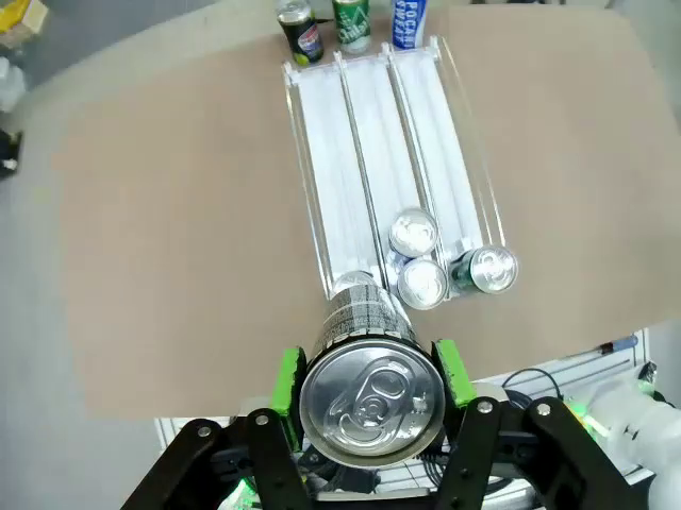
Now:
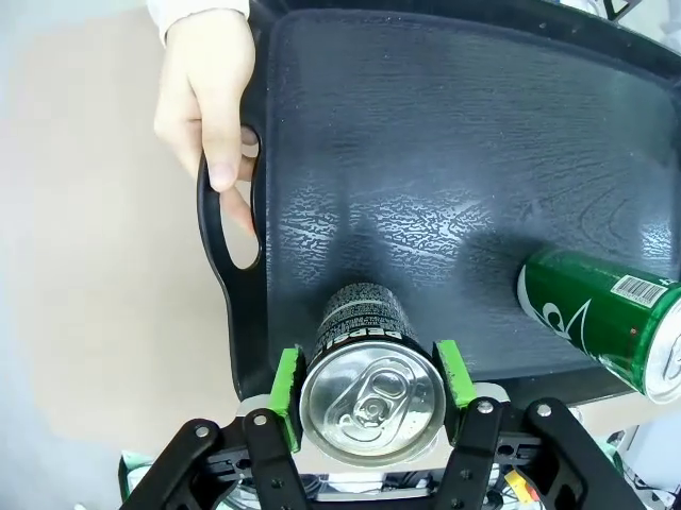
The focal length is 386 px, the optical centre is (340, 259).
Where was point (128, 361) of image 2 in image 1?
[154, 323]
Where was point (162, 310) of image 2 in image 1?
[179, 272]
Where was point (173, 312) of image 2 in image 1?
[187, 272]
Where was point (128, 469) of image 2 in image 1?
hidden
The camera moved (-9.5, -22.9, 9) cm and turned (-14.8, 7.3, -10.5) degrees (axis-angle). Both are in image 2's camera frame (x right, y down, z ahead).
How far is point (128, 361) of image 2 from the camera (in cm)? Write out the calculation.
Match in image 1: (154, 323)
Lens distortion: too large to triangulate
Depth ≈ 42.5 cm
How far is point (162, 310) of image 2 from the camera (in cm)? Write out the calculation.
Match in image 1: (179, 272)
Lens distortion: too large to triangulate
Depth ≈ 41.3 cm
